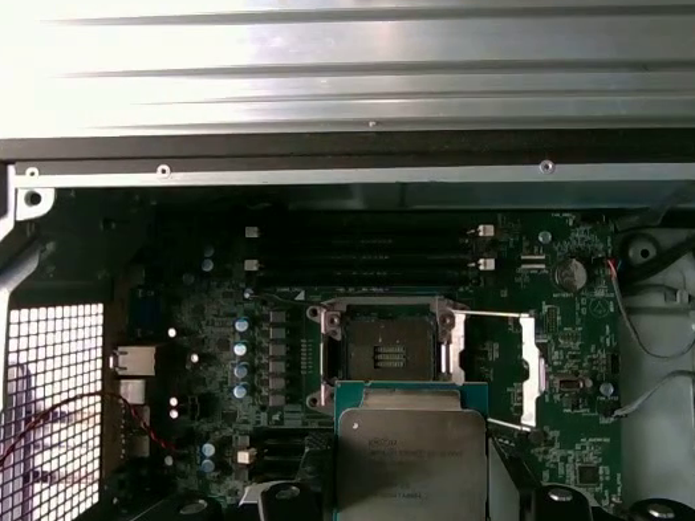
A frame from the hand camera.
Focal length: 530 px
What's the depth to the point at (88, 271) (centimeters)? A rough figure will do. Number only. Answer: 27
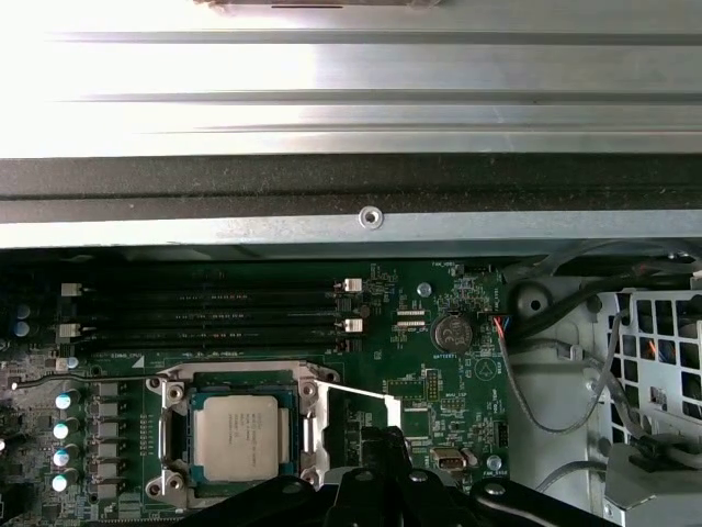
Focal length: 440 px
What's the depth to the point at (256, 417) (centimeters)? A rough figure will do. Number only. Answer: 22
